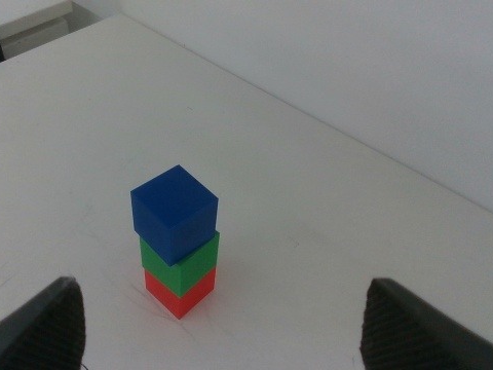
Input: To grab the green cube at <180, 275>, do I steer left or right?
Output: left
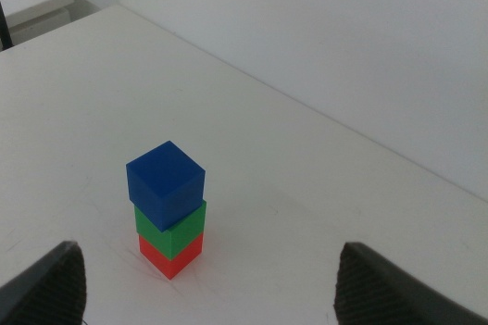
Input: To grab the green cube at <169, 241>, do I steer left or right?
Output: left
